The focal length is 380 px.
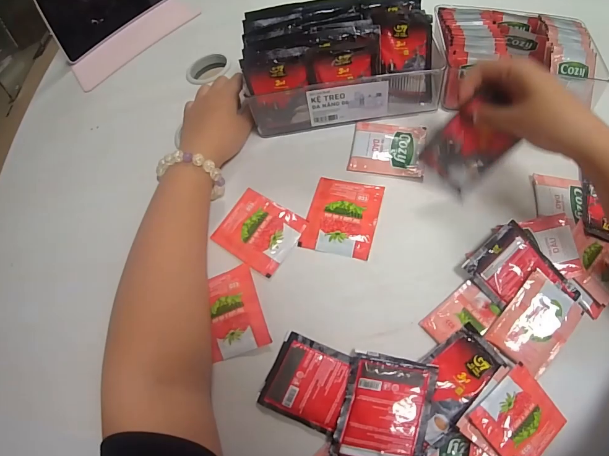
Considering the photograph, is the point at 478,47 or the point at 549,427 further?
the point at 478,47

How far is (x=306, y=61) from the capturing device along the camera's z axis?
0.33 meters

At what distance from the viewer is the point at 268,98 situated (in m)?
0.37

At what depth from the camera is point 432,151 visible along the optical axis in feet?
1.05

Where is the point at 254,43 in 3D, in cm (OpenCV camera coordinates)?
(-5.7, -19.3, 36.6)

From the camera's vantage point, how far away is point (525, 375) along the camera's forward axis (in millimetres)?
247

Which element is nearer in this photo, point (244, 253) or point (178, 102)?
point (244, 253)

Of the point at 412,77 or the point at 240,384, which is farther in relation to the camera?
the point at 412,77

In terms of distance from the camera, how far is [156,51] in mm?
538

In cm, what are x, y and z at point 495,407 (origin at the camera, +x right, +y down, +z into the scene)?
(13.8, 13.9, 23.6)

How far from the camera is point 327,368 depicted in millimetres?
289

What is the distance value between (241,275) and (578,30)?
1.573 feet

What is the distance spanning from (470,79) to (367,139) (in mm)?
132

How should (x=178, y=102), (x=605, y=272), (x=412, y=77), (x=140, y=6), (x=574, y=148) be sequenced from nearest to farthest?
(x=574, y=148), (x=605, y=272), (x=412, y=77), (x=178, y=102), (x=140, y=6)

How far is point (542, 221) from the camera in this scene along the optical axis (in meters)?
0.30

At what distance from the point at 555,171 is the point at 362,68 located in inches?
9.13

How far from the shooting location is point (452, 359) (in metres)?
0.27

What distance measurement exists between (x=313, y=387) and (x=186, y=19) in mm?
600

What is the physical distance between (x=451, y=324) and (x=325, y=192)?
170mm

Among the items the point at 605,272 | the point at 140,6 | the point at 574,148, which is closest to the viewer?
the point at 574,148

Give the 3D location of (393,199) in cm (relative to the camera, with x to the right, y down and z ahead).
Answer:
(8.4, -2.7, 35.3)

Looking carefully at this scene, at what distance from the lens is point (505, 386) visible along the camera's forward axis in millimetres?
245

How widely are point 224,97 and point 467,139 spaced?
9.99 inches
